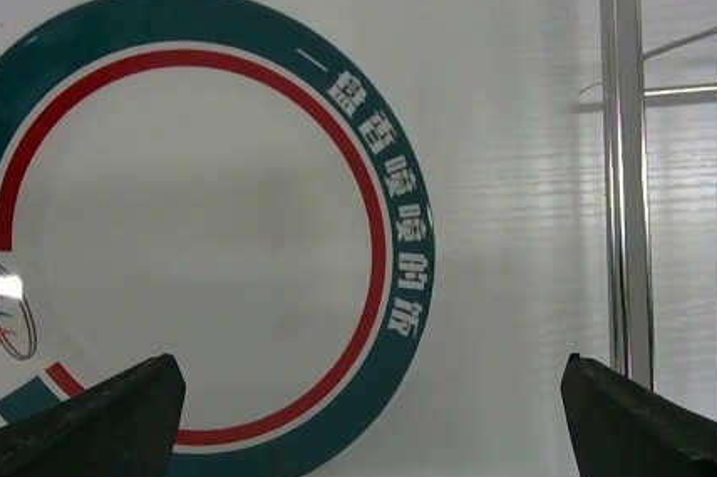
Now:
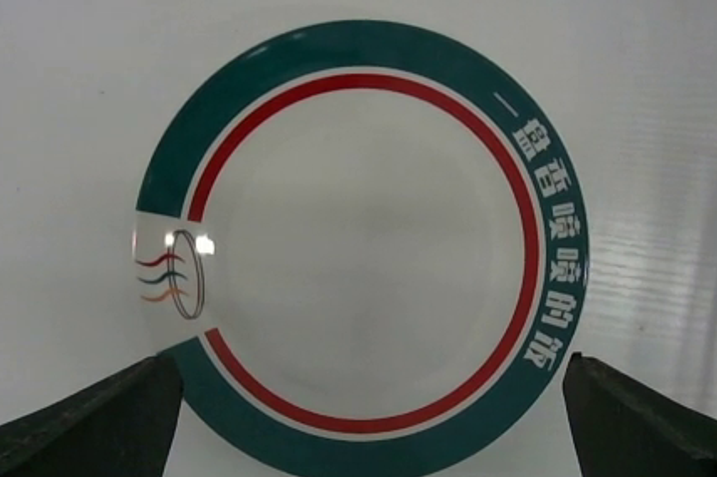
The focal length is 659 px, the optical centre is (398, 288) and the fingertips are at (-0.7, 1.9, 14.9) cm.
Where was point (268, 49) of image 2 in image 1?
[36, 41]
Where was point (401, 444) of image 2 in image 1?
[279, 444]
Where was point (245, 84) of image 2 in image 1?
[20, 87]
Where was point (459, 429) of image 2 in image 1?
[338, 415]
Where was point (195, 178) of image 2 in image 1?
out of view
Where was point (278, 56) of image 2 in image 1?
[50, 47]
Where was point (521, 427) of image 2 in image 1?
[399, 400]
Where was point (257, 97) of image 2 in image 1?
[38, 99]
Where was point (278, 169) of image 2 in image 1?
[82, 176]
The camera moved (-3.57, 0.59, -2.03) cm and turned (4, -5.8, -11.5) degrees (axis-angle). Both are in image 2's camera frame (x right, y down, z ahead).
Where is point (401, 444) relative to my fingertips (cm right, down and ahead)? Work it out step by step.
Same point in image 1: (279, 444)
Lens distortion: small
With the camera's turn undone = (279, 444) rotated by (-4, 5.8, 11.5) degrees = (312, 470)
Disparity in x = 312 - 401 = -89 px
Pixels from centre = 312 - 398 = -86 px
Depth = (focal length * move right - pixels from centre * move ahead) / disparity = (659 * (-3.57) - (-86) * (-2.03)) / (-89) = (-2352.63 - 174.58) / (-89) = -2527.21 / (-89) = 28.4 cm
Right of the camera = (x - centre x) * depth / focal length = (401 - 398) * 28.4 / 659 = 0.1 cm
Down from the camera = (y - centre y) * depth / focal length = (444 - 288) * 28.4 / 659 = 6.7 cm
From the fingertips = (right, down, depth) - fingertips = (0.1, 6.7, 28.4) - (-0.7, 1.9, 14.9) = (0.8, 4.8, 13.5) cm
Would the fingertips close on that exact spot? no
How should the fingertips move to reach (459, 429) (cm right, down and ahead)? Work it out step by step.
Same point in image 1: (338, 415)
Lens distortion: small
With the camera's turn undone = (338, 415) rotated by (-4, 5.8, 11.5) degrees = (375, 454)
Disparity in x = 375 - 459 = -84 px
Pixels from centre = 375 - 398 = -23 px
Depth = (focal length * move right - pixels from centre * move ahead) / disparity = (659 * (-3.57) - (-23) * (-2.03)) / (-84) = (-2352.63 - 46.69) / (-84) = -2399.32 / (-84) = 28.6 cm
Right of the camera = (x - centre x) * depth / focal length = (459 - 398) * 28.6 / 659 = 2.6 cm
Down from the camera = (y - centre y) * depth / focal length = (429 - 288) * 28.6 / 659 = 6.1 cm
From the fingertips = (right, down, depth) - fingertips = (2.6, 6.1, 28.6) - (-0.7, 1.9, 14.9) = (3.3, 4.2, 13.7) cm
Would the fingertips close on that exact spot? no
